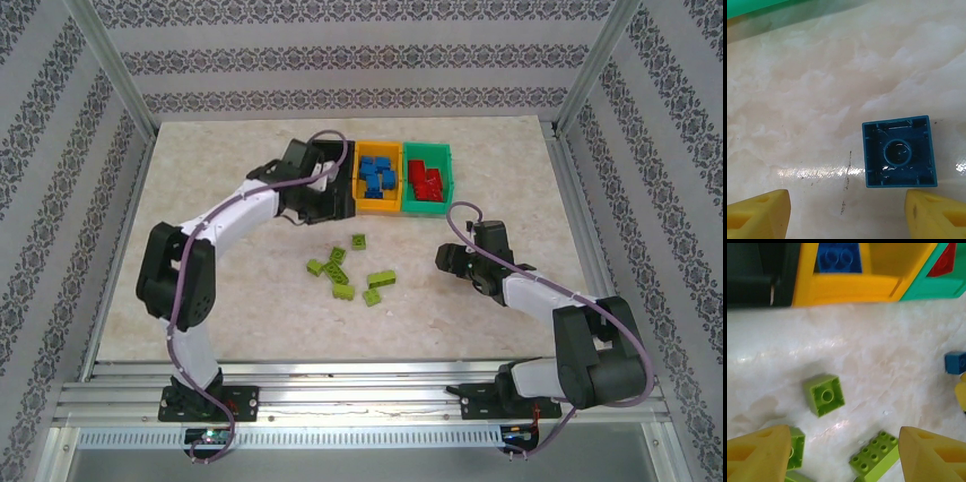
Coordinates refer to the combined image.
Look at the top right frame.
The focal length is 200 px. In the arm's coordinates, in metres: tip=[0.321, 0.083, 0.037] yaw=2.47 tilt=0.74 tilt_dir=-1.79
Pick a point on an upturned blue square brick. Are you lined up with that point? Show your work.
Upturned blue square brick: pixel (899, 151)
Going straight down, the gripper lands at: (864, 192)
Error right in the image ≈ 0.023 m
Error up in the image ≈ 0.022 m
Image right, in the arm's axes = (cos(yaw), sin(yaw)) = (cos(2.47), sin(2.47)) = (-0.783, 0.622)
Image up, in the arm's axes = (-sin(yaw), cos(yaw)) = (-0.622, -0.783)
Move = error right × image right + error up × image up = 0.023 × (-0.783, 0.622) + 0.022 × (-0.622, -0.783) = (-0.032, -0.003) m
Target = tip + move = (0.321, 0.083) + (-0.032, -0.003) = (0.289, 0.080) m
Distance to move = √((-0.032)² + (-0.003)²) = 0.032 m
Lined up (within 0.02 m)? 0.032 ≥ 0.02, so no
